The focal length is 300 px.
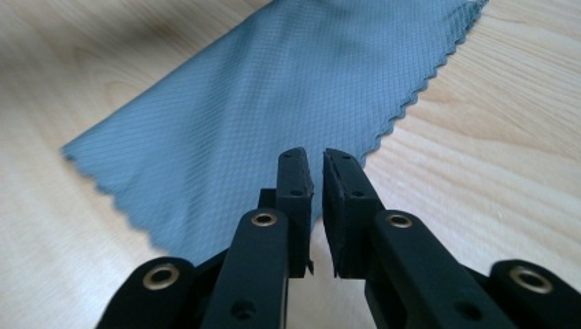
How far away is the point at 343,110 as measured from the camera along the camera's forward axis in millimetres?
161

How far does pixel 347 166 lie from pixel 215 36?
0.154 metres

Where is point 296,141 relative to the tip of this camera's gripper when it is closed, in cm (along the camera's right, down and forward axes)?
(-0.5, -2.0, 3.8)

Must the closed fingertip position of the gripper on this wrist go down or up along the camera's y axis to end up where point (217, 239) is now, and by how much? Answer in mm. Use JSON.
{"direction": "down", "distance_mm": 23}

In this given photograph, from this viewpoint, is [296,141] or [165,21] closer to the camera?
[296,141]

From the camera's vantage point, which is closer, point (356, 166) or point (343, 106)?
point (356, 166)

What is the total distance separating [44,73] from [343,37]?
188 millimetres

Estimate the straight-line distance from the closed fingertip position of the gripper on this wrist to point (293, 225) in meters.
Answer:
0.035

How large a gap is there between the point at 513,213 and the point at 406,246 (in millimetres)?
101

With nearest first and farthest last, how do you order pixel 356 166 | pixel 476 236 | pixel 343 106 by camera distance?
pixel 356 166 < pixel 476 236 < pixel 343 106

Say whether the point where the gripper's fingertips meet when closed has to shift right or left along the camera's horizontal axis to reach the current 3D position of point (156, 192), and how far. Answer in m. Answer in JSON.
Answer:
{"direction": "left", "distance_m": 0.071}

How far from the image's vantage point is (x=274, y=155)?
147 millimetres

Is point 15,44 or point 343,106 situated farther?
point 15,44

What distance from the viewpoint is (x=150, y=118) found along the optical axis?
0.158m

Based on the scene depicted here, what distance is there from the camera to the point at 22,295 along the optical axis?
0.117 meters

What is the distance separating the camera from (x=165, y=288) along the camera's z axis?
5.5 cm

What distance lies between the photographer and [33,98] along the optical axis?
17.3 centimetres

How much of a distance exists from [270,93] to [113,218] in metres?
0.099

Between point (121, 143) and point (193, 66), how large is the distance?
61mm

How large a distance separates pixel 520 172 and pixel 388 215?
111mm

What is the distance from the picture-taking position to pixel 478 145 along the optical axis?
149 millimetres

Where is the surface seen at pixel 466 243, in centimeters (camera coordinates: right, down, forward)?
(7.4, 3.3, 12.4)

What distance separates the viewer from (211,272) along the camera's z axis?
64 mm

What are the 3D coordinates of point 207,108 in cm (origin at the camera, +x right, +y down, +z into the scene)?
(-4.5, -3.1, 16.3)

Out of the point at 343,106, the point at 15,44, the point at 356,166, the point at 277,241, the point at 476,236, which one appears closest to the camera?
the point at 277,241

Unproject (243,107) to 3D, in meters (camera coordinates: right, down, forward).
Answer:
(-0.025, -0.032, 0.162)

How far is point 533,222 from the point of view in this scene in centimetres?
12.8
